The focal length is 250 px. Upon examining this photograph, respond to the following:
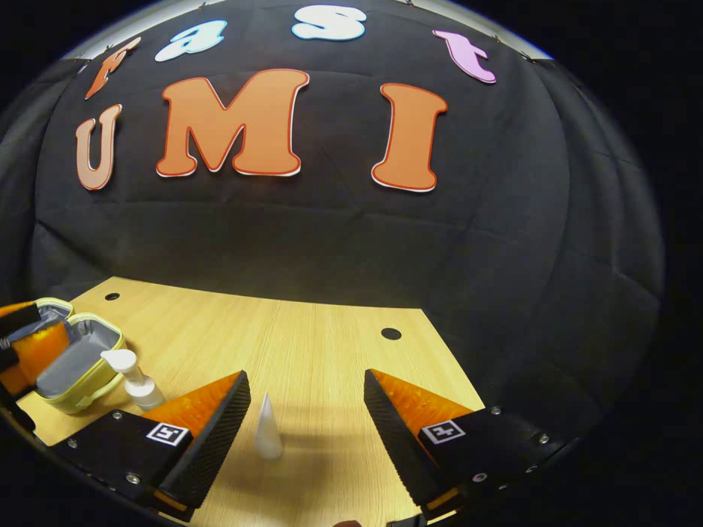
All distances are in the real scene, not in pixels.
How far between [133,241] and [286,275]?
48.1 centimetres

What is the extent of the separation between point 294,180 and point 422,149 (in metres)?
0.302

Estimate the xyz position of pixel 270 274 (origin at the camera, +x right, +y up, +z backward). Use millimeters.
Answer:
(-206, -32, -597)

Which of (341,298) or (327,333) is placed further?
(341,298)

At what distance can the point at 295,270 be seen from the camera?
0.599 metres

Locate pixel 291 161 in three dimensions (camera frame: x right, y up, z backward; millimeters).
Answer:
(-117, 245, -456)

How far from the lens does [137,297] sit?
497 millimetres

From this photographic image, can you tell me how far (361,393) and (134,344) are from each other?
0.494 meters

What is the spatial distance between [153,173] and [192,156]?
127mm

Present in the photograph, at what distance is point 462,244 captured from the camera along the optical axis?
2.008 ft

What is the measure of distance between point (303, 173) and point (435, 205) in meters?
0.319

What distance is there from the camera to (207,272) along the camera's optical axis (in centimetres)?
57.1

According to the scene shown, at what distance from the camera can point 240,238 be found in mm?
534

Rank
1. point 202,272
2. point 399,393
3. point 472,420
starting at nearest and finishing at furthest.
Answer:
point 472,420 < point 399,393 < point 202,272

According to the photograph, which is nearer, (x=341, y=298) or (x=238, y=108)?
(x=238, y=108)

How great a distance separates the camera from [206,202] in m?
0.473

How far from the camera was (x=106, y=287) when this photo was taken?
493 millimetres

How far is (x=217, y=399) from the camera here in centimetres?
9.3

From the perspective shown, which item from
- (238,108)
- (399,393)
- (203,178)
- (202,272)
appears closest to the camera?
(399,393)

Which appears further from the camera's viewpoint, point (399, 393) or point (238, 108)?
point (238, 108)

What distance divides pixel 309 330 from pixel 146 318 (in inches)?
16.81

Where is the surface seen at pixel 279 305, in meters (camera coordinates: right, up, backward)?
(-0.192, -0.129, -0.622)

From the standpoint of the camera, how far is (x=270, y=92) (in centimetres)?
36.7
